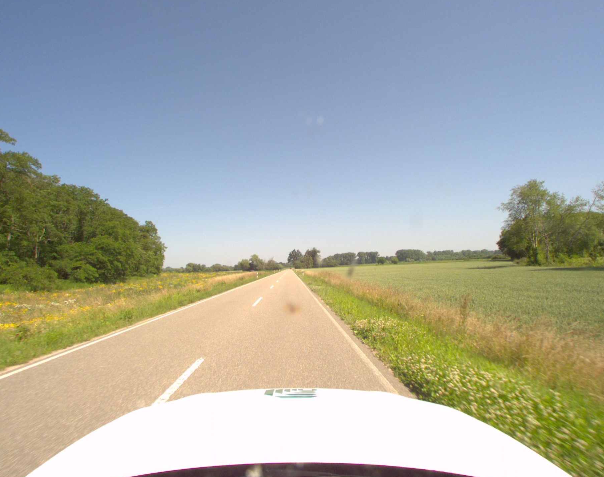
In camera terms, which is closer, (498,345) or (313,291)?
(498,345)

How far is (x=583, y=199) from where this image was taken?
71277mm

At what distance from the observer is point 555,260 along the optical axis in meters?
60.6

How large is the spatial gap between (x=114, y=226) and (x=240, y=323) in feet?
182

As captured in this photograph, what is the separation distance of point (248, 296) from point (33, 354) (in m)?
12.7

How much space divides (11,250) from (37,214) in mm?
6390

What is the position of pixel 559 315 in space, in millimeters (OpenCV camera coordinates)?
(8273, 2487, 10738)

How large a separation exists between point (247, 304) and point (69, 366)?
9225 mm

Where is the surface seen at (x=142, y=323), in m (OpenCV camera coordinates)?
(-4.82, 2.52, 9.26)

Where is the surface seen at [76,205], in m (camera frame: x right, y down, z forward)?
(-39.58, -5.52, 55.01)

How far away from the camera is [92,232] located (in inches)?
2538

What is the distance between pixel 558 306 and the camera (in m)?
12.5

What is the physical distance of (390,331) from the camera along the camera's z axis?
6.60m

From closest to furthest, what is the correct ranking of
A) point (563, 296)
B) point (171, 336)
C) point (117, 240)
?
point (171, 336) < point (563, 296) < point (117, 240)

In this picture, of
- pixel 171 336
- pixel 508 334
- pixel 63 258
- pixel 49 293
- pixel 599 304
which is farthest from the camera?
pixel 63 258

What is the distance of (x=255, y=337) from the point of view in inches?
274

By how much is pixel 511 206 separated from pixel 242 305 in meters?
70.5

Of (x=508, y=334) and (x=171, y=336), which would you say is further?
(x=171, y=336)

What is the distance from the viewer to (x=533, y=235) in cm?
6787

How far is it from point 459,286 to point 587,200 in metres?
66.5

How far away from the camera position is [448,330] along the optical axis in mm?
6439

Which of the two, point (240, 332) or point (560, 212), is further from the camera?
point (560, 212)

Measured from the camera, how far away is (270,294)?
1903 centimetres
